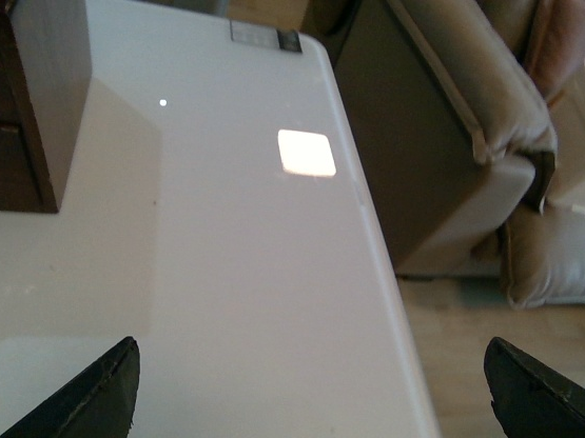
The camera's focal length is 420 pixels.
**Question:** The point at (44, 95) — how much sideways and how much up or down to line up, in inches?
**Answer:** left: 8.1 inches; up: 0.5 inches

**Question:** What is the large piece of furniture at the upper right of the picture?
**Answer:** It is an upholstered seat, such as a sofa or armchair.

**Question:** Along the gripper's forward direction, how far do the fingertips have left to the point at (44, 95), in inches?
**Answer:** approx. 11.8 inches

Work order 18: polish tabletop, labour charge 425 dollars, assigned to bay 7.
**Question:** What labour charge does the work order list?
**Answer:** The work order lists a labour charge of 425 dollars.

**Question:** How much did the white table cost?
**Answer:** I can't tell the price of the table from this photo.

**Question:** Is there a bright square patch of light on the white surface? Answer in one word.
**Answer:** Yes

